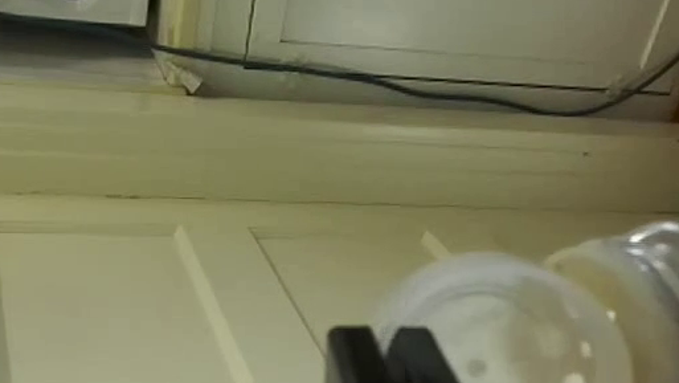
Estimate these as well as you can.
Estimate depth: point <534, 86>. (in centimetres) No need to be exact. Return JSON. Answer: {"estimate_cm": 181}
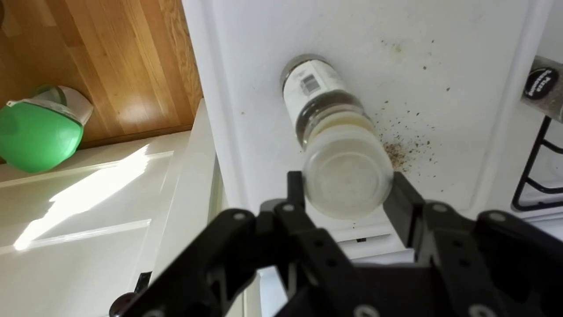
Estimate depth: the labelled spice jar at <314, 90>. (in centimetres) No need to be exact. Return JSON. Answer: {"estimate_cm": 21}
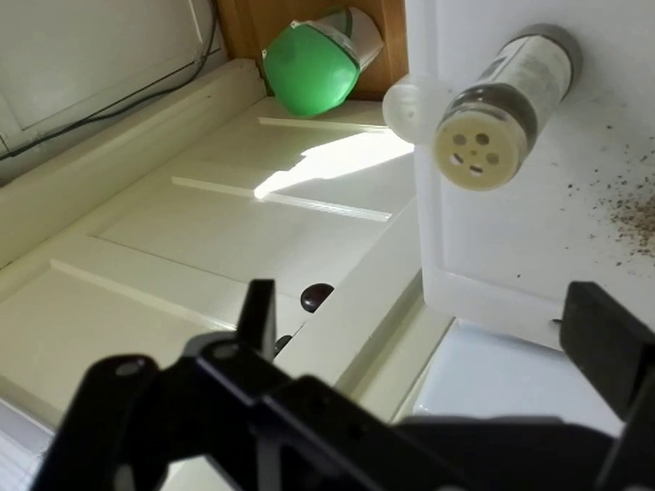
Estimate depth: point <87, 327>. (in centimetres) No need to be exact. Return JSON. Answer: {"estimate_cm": 100}
